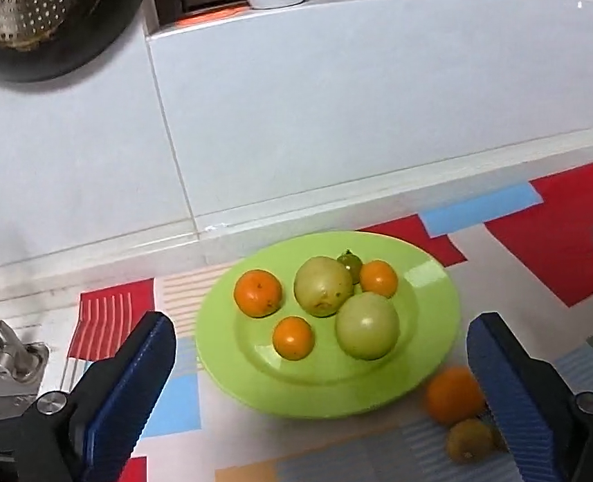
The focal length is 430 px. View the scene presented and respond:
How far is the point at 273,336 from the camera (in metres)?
0.320

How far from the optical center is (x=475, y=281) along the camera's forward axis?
0.368m

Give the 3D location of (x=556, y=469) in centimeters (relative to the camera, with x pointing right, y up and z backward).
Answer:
(4.6, -4.3, -5.9)

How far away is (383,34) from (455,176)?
0.179m

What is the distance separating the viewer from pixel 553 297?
0.326m

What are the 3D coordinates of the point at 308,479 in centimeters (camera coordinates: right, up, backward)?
(0.6, -15.2, -24.0)

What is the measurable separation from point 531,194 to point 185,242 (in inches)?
15.57

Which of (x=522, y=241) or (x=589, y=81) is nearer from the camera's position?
(x=522, y=241)

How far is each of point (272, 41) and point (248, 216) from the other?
17.8cm

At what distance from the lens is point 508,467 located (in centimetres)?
21.4

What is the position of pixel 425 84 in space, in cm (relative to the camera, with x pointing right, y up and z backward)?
(13.2, 16.1, -40.1)

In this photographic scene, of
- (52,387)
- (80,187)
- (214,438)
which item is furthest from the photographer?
(80,187)

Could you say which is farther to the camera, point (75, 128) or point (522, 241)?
point (522, 241)

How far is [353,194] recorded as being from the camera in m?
0.445

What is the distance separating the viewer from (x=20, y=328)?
40.7 cm

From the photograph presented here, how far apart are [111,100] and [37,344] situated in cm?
26.7

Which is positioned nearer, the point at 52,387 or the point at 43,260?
the point at 52,387

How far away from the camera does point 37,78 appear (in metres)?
0.311

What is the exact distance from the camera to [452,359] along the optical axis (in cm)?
29.9

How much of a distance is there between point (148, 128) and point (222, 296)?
0.558 ft

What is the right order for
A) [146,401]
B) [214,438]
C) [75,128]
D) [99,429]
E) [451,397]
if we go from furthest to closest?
[75,128], [214,438], [451,397], [146,401], [99,429]

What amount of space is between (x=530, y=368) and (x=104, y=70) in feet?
1.256

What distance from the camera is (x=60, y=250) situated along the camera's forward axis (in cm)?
41.4
